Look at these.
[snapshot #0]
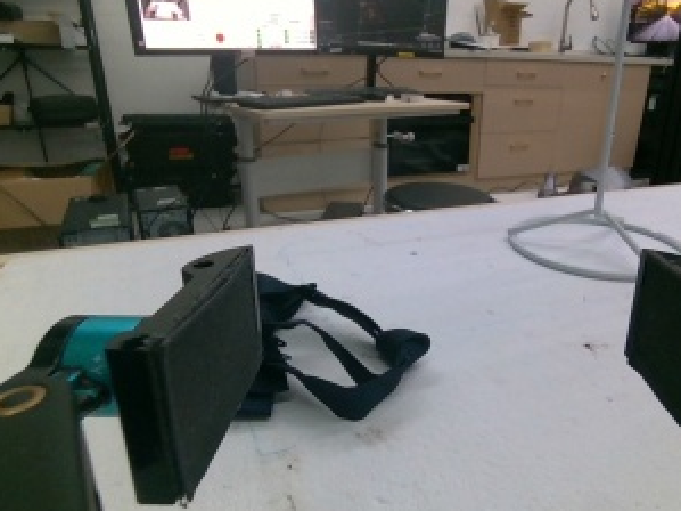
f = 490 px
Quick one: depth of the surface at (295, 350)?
0.8 feet
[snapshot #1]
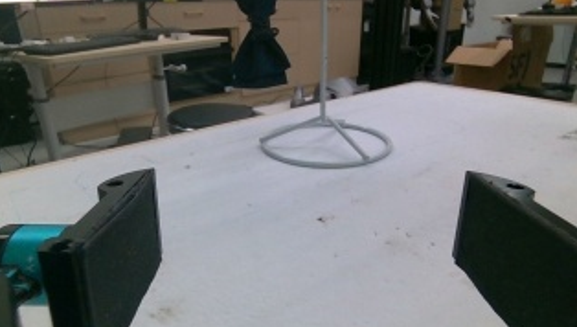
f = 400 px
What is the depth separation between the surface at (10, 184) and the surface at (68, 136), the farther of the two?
6.8 feet
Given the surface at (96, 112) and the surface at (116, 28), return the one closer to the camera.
the surface at (96, 112)
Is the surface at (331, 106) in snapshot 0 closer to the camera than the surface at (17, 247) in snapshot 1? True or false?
false
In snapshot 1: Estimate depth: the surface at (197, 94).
9.8 feet
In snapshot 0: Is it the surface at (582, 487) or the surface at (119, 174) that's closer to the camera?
the surface at (582, 487)
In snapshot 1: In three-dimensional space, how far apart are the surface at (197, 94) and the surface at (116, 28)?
2.7 feet
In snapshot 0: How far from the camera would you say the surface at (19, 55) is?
8.7 feet
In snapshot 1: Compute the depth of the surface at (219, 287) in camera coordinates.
0.7 feet
